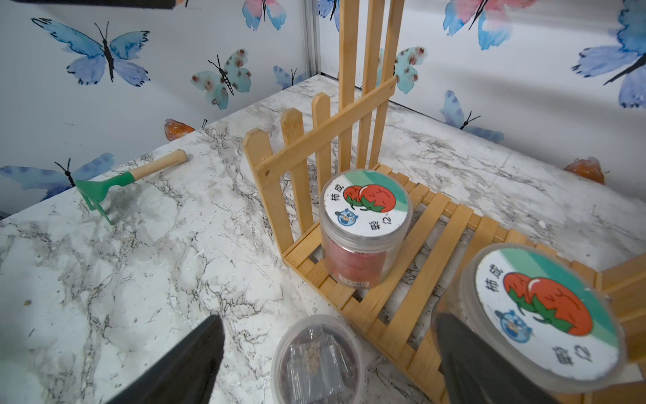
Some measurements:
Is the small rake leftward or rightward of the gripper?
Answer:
left
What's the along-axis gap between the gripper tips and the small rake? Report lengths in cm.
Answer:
22.6 cm
